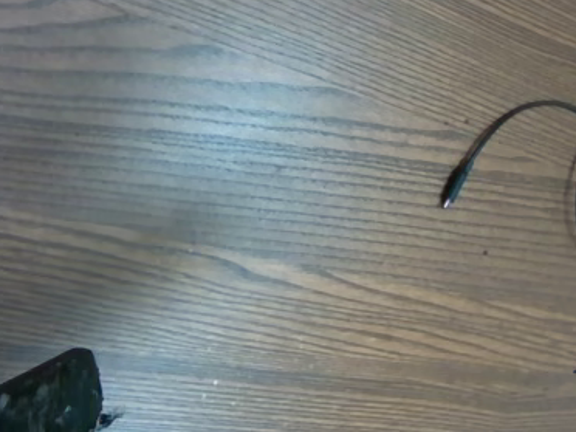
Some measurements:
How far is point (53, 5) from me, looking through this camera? I'd say 11.1 inches.
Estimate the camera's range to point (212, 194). Estimated at 12.5 inches.
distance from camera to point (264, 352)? It's 13.4 inches away.
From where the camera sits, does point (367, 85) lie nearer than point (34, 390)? No.
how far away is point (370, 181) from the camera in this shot Around 13.7 inches.
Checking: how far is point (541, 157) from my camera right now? Looks like 15.3 inches.
